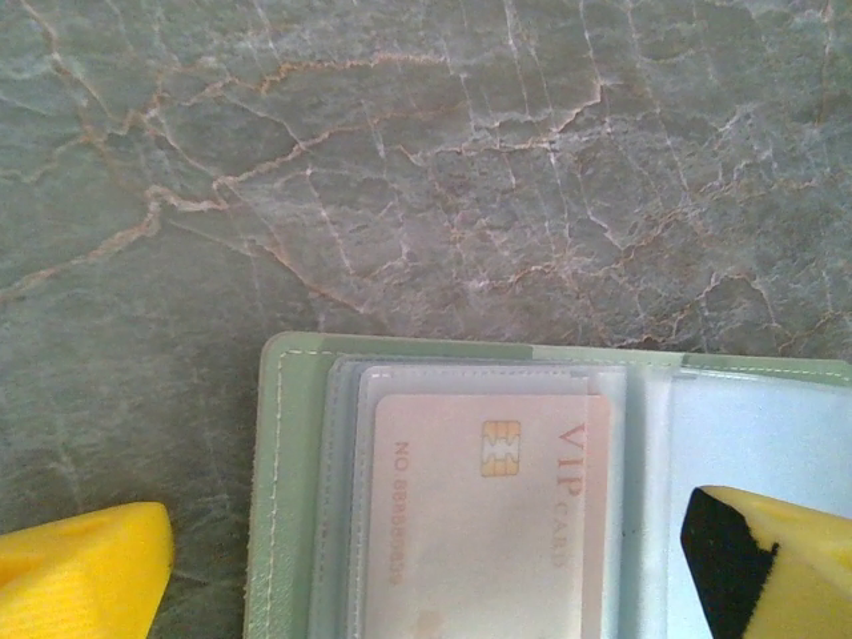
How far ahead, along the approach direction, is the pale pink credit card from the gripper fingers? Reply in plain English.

1.2 centimetres in the pointing direction.

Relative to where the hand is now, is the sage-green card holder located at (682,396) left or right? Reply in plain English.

Confirmed: right.

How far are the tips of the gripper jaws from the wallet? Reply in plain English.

Looks like 1.0 centimetres.

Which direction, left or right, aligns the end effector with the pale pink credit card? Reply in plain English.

Right!

